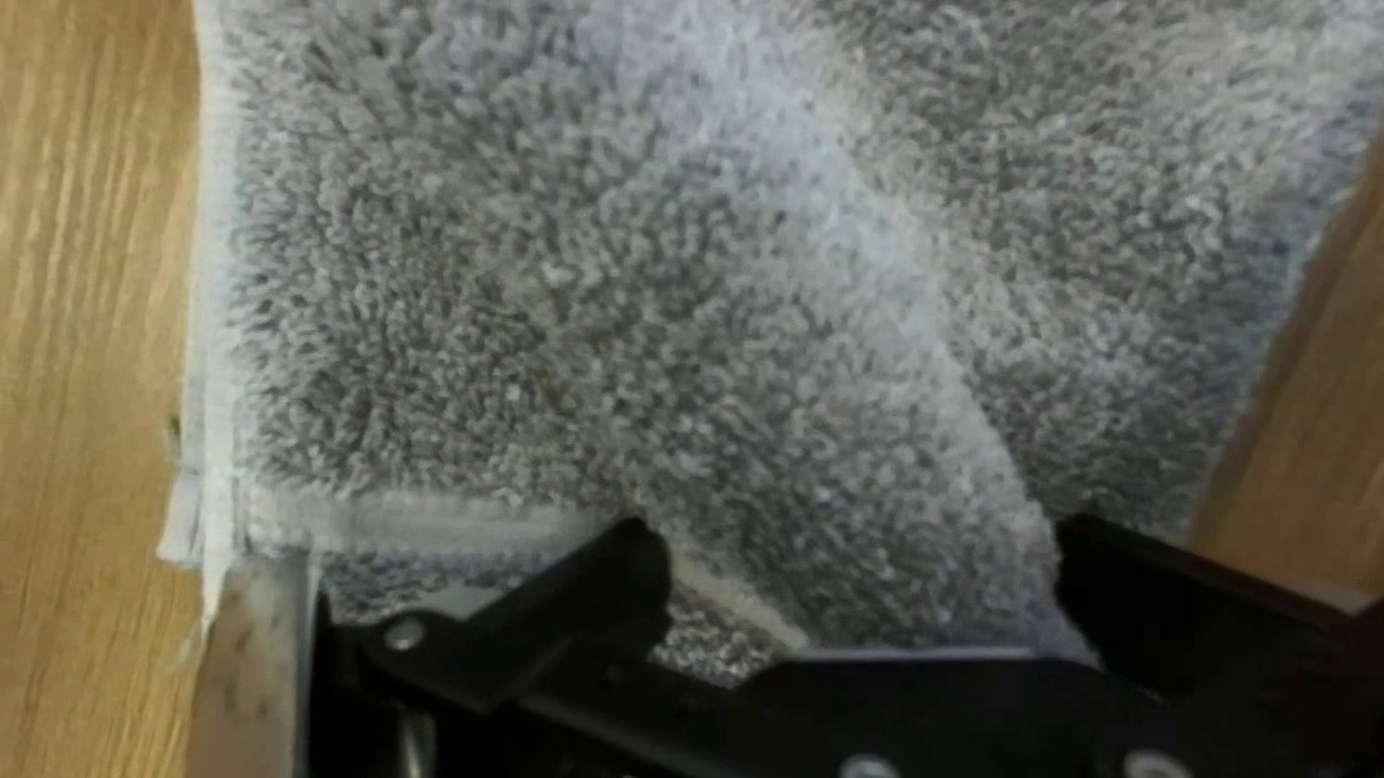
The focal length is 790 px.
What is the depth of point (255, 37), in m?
0.117
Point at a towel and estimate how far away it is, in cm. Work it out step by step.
Position in the image: (604, 281)
Endpoints: (190, 340), (1272, 340)
Size in the image = 1272 - 190 = 1082 px
Actual size ≈ 17.5 cm
Depth = focal length * actual size / size in the image = 790 * 17.5 / 1082 = 12.8 cm
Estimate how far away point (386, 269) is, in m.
0.126
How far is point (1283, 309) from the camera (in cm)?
12.7
